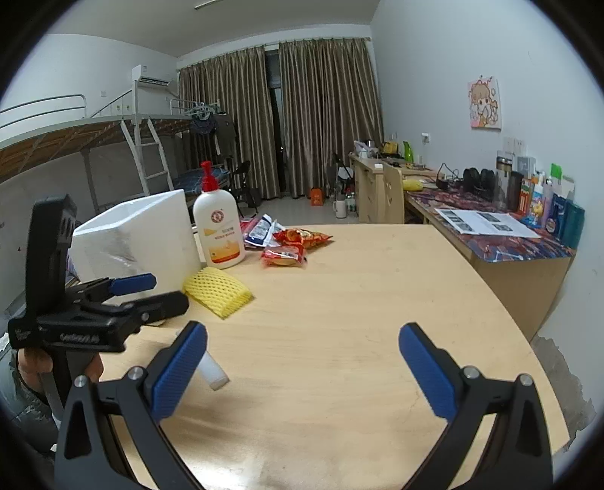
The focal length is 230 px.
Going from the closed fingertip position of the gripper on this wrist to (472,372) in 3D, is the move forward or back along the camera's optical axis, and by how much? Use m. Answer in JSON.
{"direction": "back", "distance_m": 0.067}

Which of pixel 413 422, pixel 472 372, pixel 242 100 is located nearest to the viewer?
pixel 472 372

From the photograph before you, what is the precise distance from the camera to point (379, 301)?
306 millimetres

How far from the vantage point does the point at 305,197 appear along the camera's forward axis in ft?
12.098

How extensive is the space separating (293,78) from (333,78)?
61.4 cm

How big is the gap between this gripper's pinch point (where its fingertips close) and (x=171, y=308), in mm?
95

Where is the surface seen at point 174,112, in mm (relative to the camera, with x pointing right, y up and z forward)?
(-2186, 2467, 2939)

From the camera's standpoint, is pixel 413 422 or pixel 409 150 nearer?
pixel 413 422

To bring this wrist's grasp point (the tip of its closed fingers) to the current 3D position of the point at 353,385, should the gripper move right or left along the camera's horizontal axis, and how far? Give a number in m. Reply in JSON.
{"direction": "right", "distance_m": 0.049}

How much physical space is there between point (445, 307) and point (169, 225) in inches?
16.58

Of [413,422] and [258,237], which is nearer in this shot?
[413,422]

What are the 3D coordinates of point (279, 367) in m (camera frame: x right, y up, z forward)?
(-0.024, -0.117, 0.224)

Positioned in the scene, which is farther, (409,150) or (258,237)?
(409,150)

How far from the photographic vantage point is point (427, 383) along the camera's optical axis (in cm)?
7.5

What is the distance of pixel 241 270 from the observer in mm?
405

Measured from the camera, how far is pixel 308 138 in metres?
3.135

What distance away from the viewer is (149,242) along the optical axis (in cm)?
26.1

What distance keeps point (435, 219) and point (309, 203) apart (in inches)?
112.11

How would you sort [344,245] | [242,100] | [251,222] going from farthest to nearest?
[242,100] → [251,222] → [344,245]

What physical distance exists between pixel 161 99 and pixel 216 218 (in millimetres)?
3906

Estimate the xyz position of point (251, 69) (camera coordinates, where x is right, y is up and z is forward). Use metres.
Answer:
(-0.801, 2.944, 2.697)

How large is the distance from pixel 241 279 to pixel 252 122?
11.669 ft

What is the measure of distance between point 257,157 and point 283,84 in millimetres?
1285

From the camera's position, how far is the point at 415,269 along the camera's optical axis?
1.198ft

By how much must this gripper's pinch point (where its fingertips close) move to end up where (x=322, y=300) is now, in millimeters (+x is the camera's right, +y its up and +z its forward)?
(26, -25, 191)

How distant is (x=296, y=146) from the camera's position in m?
3.259

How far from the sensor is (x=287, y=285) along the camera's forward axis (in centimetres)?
35.6
